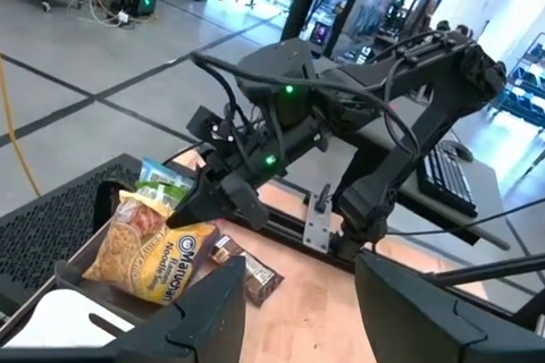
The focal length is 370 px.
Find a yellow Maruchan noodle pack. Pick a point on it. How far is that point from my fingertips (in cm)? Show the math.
Where the fingertips would meet: pixel (298, 266), depth ≈ 11.0 cm
Yellow Maruchan noodle pack: pixel (151, 255), depth ≈ 43.5 cm
Forward = object depth - fingertip depth = 43.5 - 11.0 = 32.5 cm
Right of the fingertips ≈ -14.3 cm
Down from the fingertips ≈ 4.4 cm
Distance = √(forward² + right² + down²) = √(32.5² + (-14.3)² + 4.4²) = 35.8 cm
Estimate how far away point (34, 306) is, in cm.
41.6
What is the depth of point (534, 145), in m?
5.040
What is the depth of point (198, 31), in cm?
469.4
